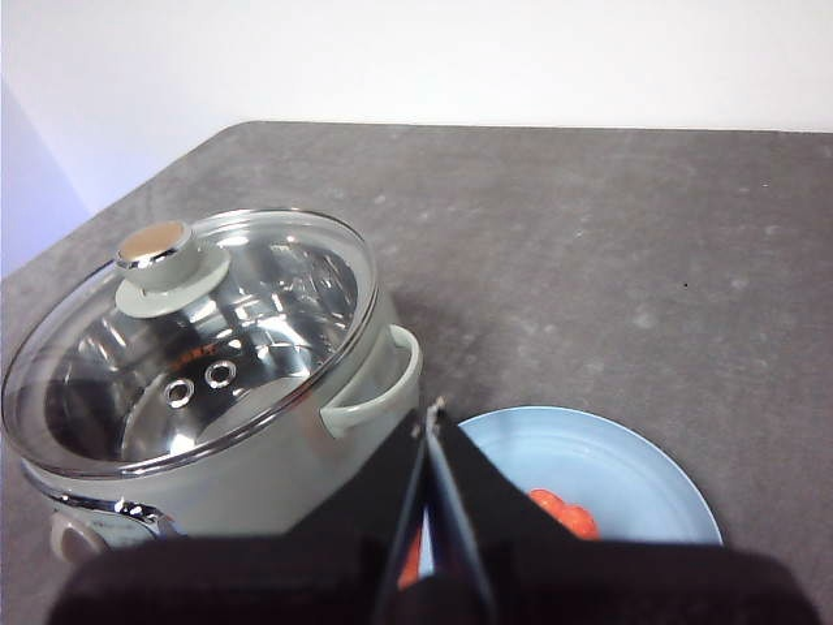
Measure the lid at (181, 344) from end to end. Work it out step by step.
Actual size ≈ 23.5 cm
Endpoints: (39, 464), (331, 218)
Size in pixels = √((331 - 39)² + (464 - 218)²) = 382 px
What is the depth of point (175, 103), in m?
1.104
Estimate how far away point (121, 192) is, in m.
1.391
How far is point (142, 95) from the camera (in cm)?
112.8
